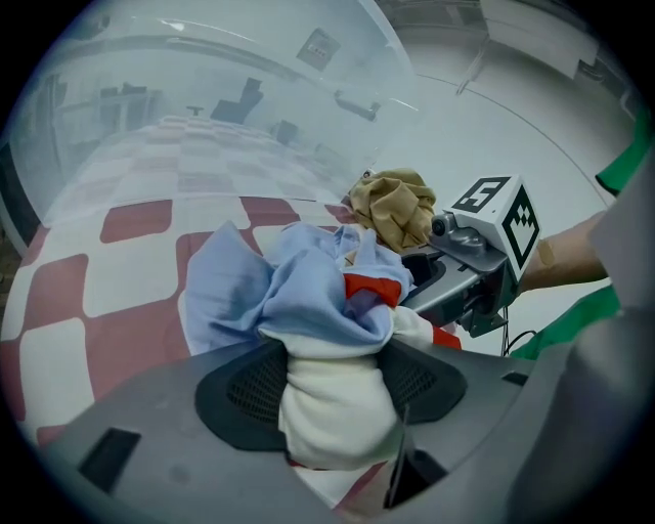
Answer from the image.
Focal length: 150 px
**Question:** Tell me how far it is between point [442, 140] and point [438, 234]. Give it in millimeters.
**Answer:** 1701 millimeters

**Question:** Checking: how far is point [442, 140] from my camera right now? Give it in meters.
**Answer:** 1.049 meters

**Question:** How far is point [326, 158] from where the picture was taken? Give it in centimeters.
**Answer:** 27.9 centimeters

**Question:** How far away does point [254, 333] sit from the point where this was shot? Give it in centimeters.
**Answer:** 8.0 centimeters

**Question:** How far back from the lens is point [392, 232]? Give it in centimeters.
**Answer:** 33.5 centimeters

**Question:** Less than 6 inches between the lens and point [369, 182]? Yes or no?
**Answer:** No

